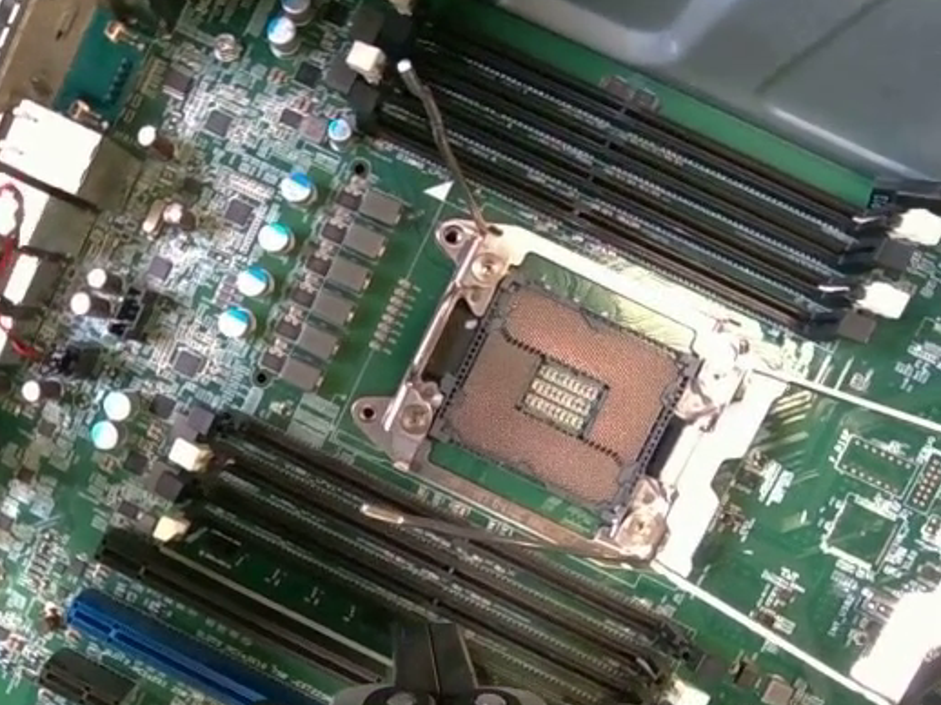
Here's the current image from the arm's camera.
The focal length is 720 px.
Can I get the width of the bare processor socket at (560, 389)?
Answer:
around 8.7 centimetres
